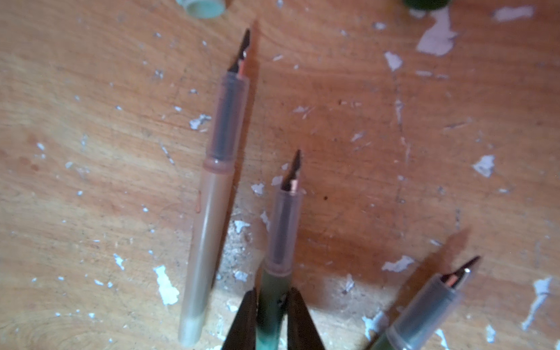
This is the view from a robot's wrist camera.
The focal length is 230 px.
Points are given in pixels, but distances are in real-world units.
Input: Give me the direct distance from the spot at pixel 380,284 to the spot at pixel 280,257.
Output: approx. 4.3 centimeters
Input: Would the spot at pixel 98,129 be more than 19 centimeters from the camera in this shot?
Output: no
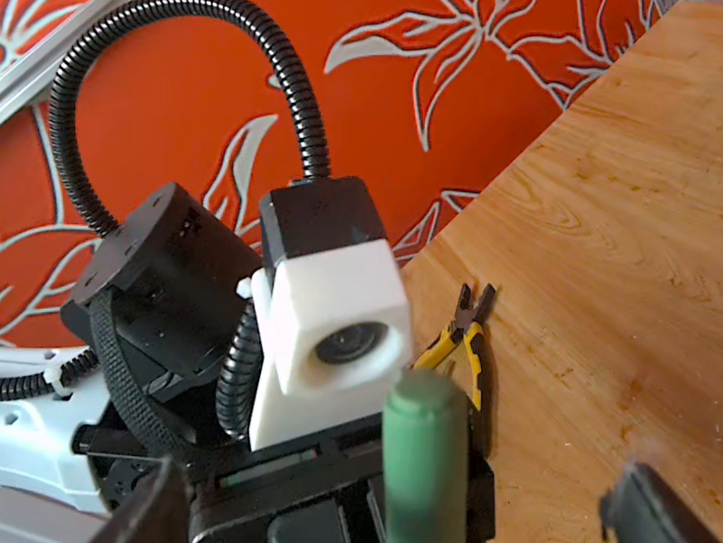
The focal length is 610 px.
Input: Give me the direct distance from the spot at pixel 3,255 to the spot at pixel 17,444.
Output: approx. 40.8 centimeters
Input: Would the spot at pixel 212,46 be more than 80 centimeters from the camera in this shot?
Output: no
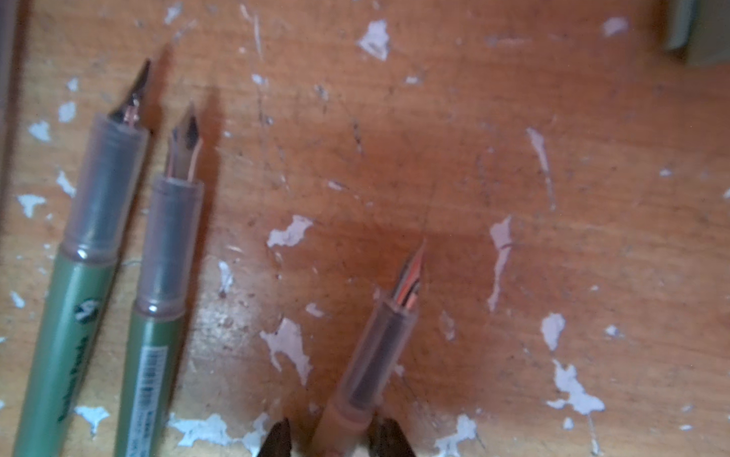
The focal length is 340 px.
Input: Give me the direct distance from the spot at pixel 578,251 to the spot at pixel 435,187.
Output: approx. 4.0 centimeters
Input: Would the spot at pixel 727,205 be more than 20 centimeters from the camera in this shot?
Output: no
